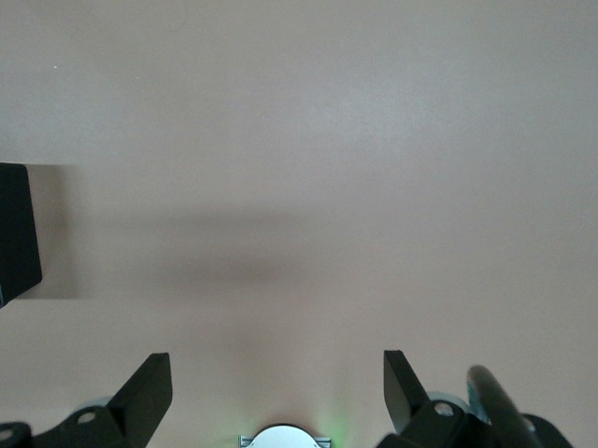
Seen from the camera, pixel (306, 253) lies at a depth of six hundred fifty-nine millimetres.
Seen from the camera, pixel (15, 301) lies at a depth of six hundred ninety-two millimetres.
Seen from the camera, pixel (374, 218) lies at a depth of six hundred forty-three millimetres.
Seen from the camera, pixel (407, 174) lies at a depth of six hundred twenty-six millimetres.
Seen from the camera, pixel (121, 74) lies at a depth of six hundred nine millimetres.
